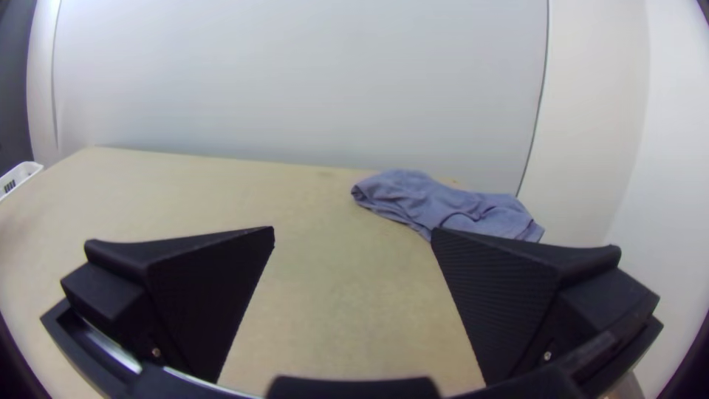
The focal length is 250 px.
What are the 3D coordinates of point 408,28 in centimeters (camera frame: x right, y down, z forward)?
(12.1, -32.3, 50.9)

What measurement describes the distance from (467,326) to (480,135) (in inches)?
25.13

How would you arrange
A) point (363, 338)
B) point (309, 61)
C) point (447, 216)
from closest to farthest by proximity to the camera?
point (363, 338) → point (447, 216) → point (309, 61)

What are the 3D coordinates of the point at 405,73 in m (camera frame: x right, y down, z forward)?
(0.115, -0.221, 0.549)

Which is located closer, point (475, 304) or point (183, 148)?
point (475, 304)

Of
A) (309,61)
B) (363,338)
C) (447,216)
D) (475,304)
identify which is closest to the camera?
(475,304)

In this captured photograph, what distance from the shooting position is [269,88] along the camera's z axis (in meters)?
0.542

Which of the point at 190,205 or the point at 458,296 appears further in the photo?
the point at 190,205

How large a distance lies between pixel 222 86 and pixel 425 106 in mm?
492

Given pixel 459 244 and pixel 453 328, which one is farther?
pixel 453 328

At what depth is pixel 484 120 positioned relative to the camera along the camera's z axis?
1.977 ft

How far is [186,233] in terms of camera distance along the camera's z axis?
0.287 metres

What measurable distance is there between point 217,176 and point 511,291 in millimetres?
517

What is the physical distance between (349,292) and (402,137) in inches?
17.03

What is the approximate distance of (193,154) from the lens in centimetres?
58.4

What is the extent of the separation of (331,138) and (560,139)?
0.675m

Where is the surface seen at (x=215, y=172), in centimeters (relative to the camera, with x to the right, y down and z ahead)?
(-29.2, 0.6, 47.4)

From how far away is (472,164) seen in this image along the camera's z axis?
0.648m

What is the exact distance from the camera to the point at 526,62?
0.545 meters

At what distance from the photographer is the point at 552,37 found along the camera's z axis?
50.8 cm

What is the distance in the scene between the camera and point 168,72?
19.59 inches

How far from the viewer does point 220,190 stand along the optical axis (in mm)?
411

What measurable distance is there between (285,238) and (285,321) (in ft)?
0.434
